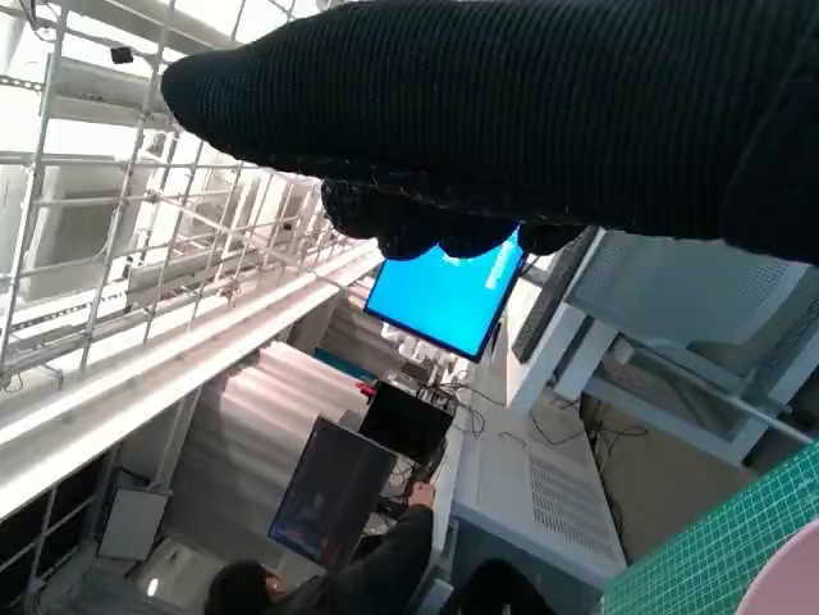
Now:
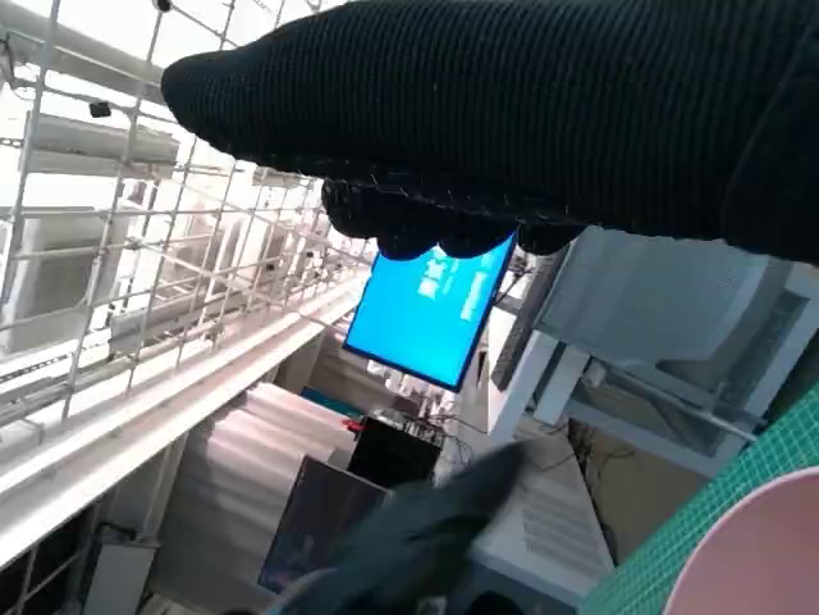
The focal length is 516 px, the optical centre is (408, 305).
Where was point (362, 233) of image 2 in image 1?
on the gripper
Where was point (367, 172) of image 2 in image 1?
on the gripper
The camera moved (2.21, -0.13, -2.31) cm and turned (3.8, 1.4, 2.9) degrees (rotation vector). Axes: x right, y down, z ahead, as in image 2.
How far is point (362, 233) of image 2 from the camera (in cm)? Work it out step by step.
Match in image 1: it moves with the camera, so can't triangulate
Depth ~ 10.4 cm
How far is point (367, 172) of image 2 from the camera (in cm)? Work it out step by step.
Match in image 1: it moves with the camera, so can't triangulate
Depth ~ 7.4 cm
